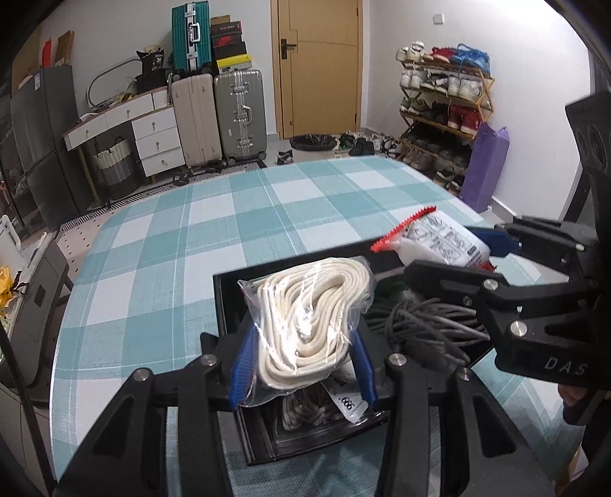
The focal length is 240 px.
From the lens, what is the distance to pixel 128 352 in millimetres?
168

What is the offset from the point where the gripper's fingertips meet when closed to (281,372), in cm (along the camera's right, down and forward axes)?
(-1.0, 1.5, -4.0)

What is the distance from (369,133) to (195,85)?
1.80 metres

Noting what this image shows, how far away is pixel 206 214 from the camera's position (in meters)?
0.34

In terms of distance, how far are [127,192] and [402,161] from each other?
7.149ft

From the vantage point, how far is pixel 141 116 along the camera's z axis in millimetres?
1140

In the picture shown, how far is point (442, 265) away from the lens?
0.10 m

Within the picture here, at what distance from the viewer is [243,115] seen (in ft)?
4.66

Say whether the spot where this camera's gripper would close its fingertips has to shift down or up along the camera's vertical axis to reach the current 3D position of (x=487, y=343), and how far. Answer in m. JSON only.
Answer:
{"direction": "down", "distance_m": 0.019}

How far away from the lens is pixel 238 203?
1.193 ft

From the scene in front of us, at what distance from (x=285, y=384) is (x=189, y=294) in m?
0.18

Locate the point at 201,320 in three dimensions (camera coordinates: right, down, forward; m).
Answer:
(-0.099, 0.063, 0.204)

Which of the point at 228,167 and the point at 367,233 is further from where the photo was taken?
the point at 228,167

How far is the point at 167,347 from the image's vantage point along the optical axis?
0.585 feet

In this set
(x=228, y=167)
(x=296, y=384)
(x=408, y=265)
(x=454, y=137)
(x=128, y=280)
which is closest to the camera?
(x=296, y=384)

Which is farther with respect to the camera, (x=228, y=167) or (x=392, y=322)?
(x=228, y=167)

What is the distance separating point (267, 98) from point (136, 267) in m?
2.13

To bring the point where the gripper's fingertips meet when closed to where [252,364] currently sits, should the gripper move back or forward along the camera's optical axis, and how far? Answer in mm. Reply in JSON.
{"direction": "back", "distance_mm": 38}

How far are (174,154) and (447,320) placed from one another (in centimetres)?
186.0

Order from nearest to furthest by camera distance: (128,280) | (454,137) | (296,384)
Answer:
1. (296,384)
2. (128,280)
3. (454,137)

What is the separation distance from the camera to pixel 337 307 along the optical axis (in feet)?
0.36

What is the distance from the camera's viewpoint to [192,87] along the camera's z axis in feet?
3.81

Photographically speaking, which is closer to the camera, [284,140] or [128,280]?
[128,280]

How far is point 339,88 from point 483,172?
168.3 cm

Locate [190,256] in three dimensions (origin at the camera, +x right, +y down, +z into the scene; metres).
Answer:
(-0.143, 0.003, 0.270)

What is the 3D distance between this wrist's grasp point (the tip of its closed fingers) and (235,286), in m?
0.05

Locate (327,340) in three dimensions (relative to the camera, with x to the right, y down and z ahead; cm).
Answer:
(1.0, 3.9, 10.0)
